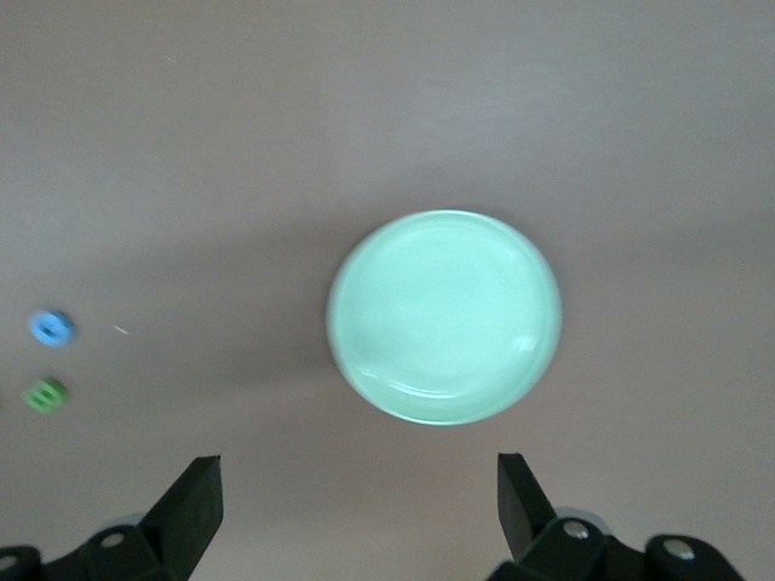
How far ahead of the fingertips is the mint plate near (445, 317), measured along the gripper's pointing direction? 27.0 cm
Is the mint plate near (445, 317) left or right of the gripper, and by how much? 6.4 cm right
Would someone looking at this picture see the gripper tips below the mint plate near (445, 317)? yes
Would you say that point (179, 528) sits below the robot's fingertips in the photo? yes
